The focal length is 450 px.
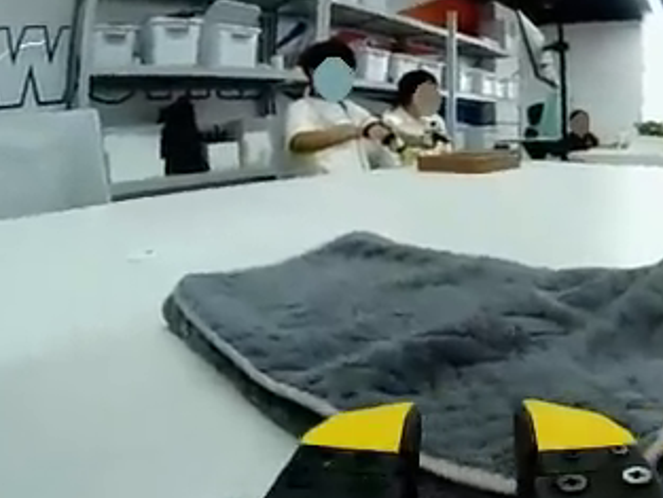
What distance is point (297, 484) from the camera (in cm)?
8.0

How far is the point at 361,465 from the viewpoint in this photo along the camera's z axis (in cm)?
8.5

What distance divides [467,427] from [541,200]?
75.9cm

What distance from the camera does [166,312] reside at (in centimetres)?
31.5

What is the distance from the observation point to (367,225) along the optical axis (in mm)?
658

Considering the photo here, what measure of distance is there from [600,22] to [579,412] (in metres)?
6.072

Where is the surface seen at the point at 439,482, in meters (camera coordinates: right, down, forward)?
(0.034, 0.088, 0.149)

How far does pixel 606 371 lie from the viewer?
16.5 cm

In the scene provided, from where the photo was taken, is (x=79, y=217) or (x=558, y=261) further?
(x=79, y=217)

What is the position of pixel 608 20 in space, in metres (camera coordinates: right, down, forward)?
(3.317, -2.889, 4.269)

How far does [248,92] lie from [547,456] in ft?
10.546

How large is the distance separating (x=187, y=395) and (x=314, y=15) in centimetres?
296.3

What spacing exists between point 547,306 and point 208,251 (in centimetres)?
42.6

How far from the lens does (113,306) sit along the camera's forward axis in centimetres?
36.6

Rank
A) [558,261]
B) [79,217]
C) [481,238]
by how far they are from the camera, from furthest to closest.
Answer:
[79,217]
[481,238]
[558,261]

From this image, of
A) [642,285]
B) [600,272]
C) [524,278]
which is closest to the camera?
[642,285]

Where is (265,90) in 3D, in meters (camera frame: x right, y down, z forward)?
(-0.516, -1.110, 3.082)

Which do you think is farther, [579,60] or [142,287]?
[579,60]

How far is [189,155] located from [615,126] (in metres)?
4.756

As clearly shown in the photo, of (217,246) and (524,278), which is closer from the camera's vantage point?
(524,278)

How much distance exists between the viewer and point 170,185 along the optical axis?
7.401ft

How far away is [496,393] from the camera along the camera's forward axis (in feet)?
0.580

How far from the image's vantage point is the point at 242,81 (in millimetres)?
2726
